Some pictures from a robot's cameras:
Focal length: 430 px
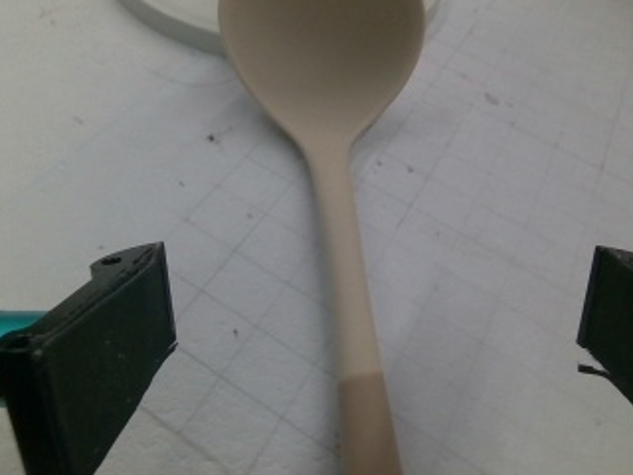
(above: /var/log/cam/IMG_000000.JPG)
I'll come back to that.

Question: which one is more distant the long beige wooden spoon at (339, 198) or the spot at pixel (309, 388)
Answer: The long beige wooden spoon at (339, 198)

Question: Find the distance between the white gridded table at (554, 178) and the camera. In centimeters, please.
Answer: 20.1 centimetres

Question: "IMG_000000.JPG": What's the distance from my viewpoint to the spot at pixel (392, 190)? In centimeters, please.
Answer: 18.6 centimetres

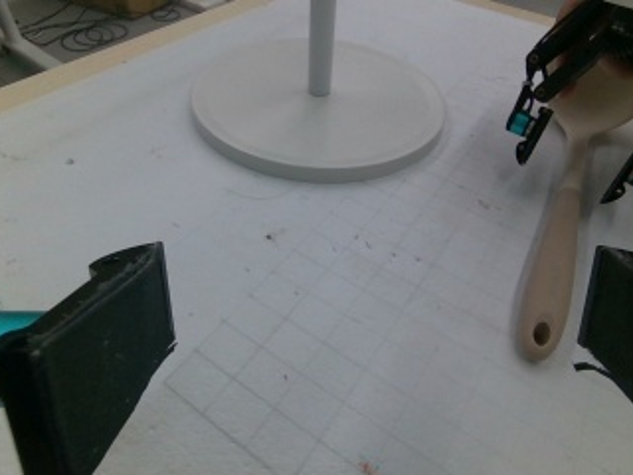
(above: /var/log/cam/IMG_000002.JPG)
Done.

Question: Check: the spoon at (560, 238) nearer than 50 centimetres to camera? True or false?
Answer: True

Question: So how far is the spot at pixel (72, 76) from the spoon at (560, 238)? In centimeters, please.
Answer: 40.9 centimetres

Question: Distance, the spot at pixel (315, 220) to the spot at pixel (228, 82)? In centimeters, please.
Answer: 16.7 centimetres

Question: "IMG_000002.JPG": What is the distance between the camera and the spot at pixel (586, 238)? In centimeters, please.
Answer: 27.2 centimetres

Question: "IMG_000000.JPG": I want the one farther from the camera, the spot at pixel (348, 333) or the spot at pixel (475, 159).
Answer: The spot at pixel (475, 159)

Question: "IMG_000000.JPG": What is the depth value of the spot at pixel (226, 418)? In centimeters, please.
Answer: 13.2 centimetres

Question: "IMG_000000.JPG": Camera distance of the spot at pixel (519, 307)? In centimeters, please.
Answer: 16.3 centimetres

